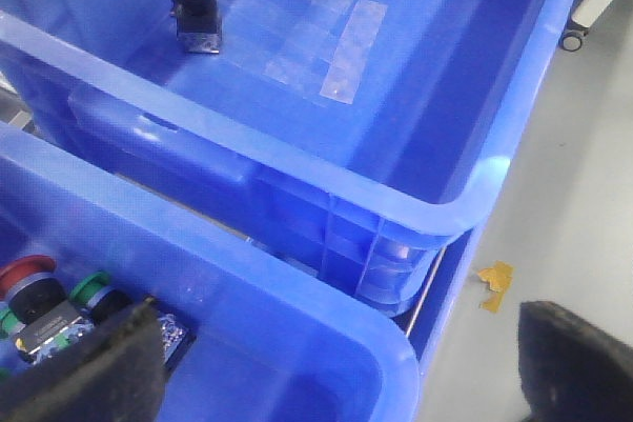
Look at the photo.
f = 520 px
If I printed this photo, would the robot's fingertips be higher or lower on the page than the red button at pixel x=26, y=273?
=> lower
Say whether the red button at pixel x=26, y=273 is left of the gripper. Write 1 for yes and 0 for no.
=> 1
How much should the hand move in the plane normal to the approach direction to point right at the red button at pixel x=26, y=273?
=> 17.6cm to the left, 6.1cm down
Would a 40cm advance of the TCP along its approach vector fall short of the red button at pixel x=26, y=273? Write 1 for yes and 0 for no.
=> 0
